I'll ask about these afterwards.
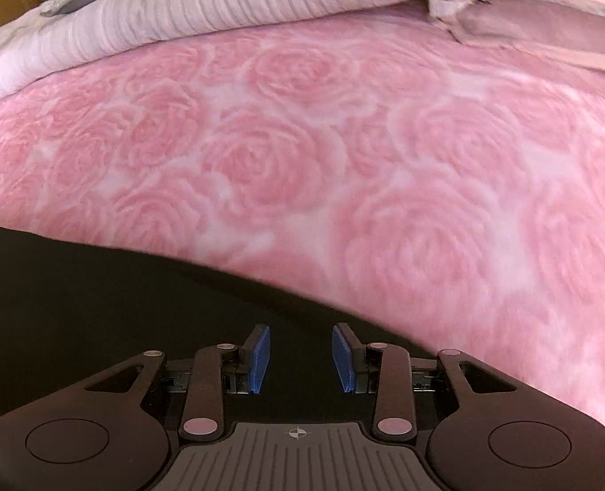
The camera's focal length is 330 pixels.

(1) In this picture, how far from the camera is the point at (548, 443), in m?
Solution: approx. 0.043m
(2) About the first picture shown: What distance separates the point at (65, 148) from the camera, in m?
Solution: approx. 0.345m
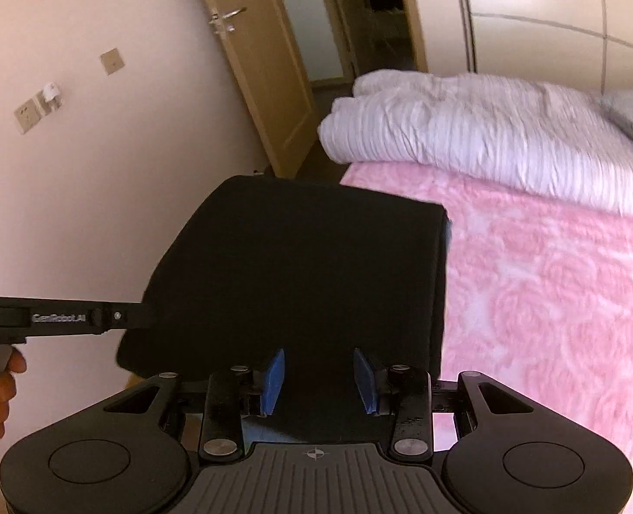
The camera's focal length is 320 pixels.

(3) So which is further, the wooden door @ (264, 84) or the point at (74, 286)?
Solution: the wooden door @ (264, 84)
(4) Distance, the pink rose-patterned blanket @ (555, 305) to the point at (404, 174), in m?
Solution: approx. 0.432m
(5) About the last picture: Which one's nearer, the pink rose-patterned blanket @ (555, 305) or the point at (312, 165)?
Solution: the pink rose-patterned blanket @ (555, 305)
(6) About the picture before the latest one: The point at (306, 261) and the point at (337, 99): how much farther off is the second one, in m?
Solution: approx. 0.082m
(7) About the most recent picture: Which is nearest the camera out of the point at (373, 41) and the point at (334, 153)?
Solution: the point at (334, 153)
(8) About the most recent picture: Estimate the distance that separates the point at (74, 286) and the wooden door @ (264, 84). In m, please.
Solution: approx. 1.269m
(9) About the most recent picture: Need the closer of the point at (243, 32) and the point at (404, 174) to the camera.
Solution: the point at (404, 174)
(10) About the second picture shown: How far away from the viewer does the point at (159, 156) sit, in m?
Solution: approx. 1.166m
